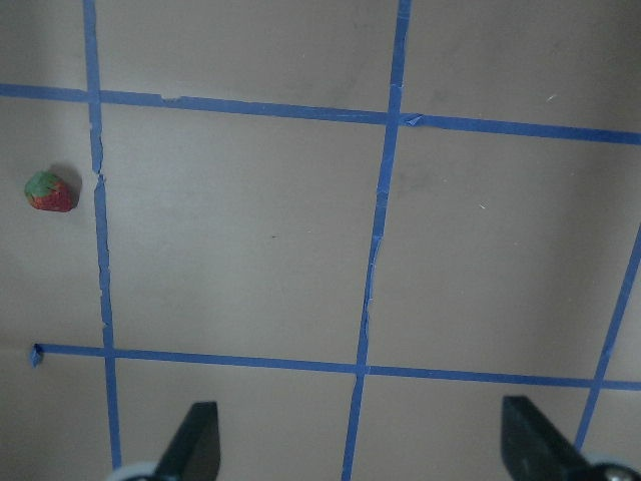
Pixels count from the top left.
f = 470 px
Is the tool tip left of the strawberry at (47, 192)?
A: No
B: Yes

A

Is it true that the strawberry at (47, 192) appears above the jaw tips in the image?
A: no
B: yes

B

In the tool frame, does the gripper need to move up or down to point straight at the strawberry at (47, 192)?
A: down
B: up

B

